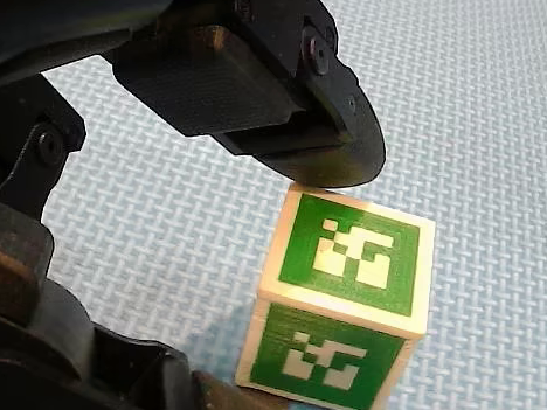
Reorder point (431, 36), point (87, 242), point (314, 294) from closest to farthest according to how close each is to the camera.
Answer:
point (314, 294), point (87, 242), point (431, 36)

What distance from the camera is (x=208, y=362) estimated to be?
19.0 centimetres

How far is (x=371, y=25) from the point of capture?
0.319 metres

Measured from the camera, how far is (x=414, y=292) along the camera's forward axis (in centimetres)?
15.6

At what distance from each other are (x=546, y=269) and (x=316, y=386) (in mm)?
97

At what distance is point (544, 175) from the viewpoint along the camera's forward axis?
265 millimetres

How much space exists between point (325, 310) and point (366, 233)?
22 millimetres

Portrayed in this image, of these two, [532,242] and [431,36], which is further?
[431,36]

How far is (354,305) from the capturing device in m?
0.151

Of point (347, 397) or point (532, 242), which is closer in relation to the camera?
point (347, 397)

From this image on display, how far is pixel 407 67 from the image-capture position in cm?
30.0

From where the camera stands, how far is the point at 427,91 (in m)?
0.290

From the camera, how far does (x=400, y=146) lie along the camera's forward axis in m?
0.262

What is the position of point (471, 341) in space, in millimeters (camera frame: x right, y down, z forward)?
(53, 36, 204)

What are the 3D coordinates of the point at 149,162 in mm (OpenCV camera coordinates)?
(-37, -13, 237)

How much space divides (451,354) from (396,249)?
5.1 centimetres

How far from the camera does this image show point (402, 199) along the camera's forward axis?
243 mm

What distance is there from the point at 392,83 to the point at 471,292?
10.1 centimetres

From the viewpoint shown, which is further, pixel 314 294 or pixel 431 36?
pixel 431 36

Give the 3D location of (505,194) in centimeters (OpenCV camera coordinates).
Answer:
(7.7, -0.4, 25.3)

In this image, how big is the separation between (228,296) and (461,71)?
155 millimetres

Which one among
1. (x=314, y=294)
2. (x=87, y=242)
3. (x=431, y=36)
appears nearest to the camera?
(x=314, y=294)

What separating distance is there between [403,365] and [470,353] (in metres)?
0.049
